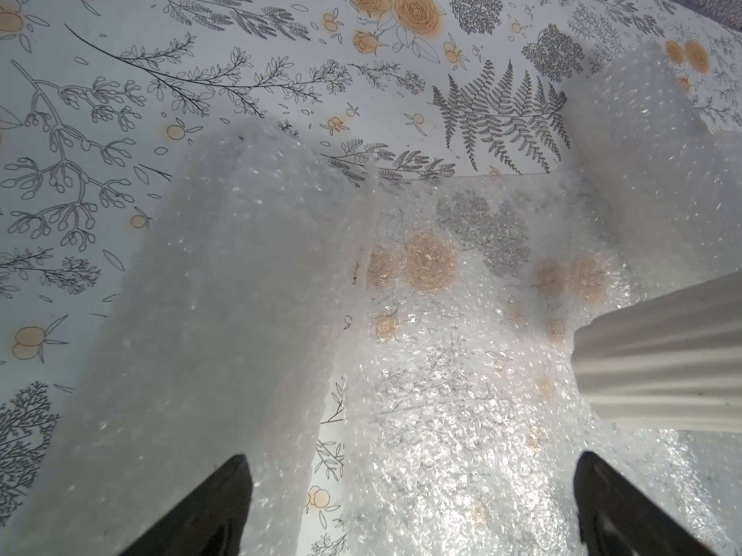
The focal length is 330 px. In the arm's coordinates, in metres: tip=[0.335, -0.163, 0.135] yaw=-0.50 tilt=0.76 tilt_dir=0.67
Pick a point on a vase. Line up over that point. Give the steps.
Vase: at (727, 354)
Where the gripper would land: (342, 409)
Gap right in the picture ≈ 0.124 m
Gap up in the picture ≈ 0.030 m
Picture right, in the arm's axes = (cos(yaw), sin(yaw)) = (cos(-0.50), sin(-0.50)) = (0.878, -0.479)
Picture up, in the arm's axes = (-sin(yaw), cos(yaw)) = (0.479, 0.878)
Move = gap right × picture right + gap up × picture up = 0.124 × (0.878, -0.479) + 0.030 × (0.479, 0.878) = (0.123, -0.033) m
Target = tip + move = (0.335, -0.163) + (0.123, -0.033) = (0.458, -0.196) m
Length of the move = √(0.123² + (-0.033)²) = 0.127 m
Lined up to begin with (within 0.02 m)? 0.127 ≥ 0.02, so no
